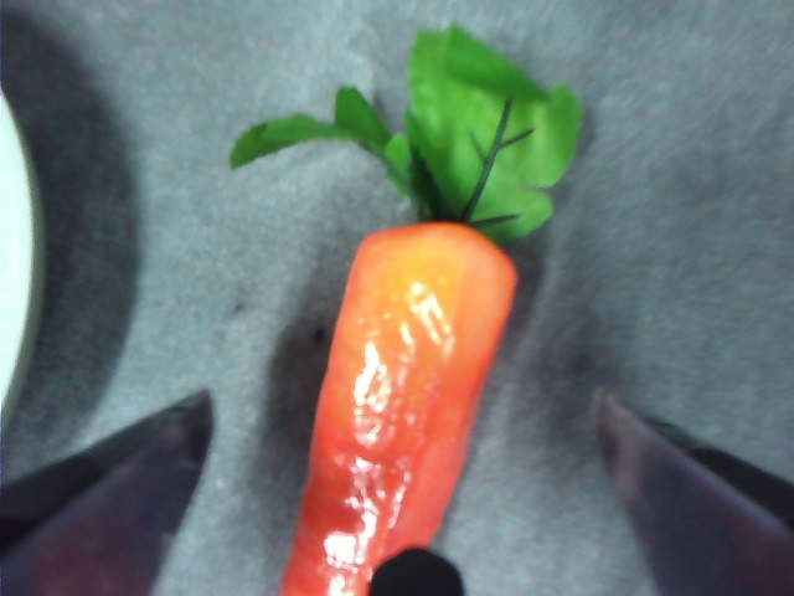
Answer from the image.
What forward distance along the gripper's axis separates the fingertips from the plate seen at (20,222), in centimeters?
Roughly 2.4 cm.
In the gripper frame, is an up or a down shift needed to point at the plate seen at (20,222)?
Up.
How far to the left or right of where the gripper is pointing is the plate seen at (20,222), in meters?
Left by 0.098 m.
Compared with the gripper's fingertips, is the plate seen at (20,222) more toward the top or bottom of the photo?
Top.
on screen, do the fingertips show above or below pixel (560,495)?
Above.
